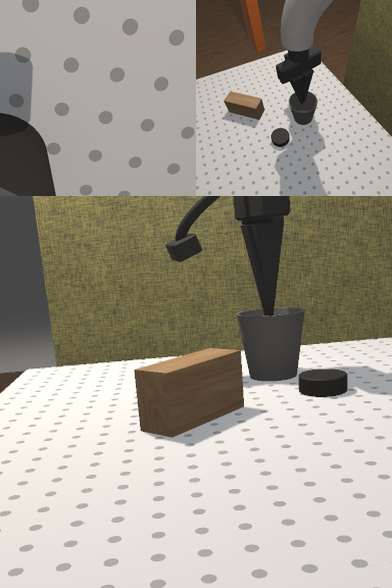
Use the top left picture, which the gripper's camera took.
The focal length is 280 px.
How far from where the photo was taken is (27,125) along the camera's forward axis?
16.5cm

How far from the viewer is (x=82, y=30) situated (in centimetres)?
15.7

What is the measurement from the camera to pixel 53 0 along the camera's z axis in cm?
15.1

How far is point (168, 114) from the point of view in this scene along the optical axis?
0.179 m

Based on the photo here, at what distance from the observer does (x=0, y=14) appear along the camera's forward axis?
0.491ft

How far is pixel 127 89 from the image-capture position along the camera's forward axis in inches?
6.73
